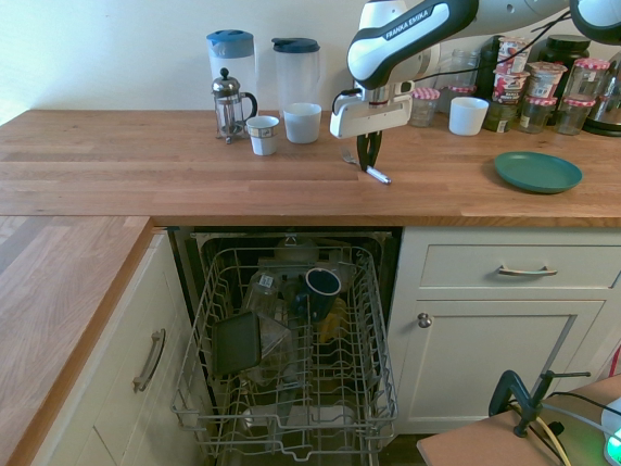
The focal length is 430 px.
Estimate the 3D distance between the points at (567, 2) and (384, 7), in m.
0.333
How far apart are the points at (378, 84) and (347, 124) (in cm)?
16.4
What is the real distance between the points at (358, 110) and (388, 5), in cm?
19.3
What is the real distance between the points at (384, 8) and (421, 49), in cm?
18.7
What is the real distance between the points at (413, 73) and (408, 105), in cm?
18.5
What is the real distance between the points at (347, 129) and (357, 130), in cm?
2.7
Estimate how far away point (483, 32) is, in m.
0.621
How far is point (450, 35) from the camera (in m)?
0.628
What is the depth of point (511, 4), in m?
0.573
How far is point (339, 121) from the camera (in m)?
0.892
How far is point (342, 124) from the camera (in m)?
0.899
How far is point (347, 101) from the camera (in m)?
0.888
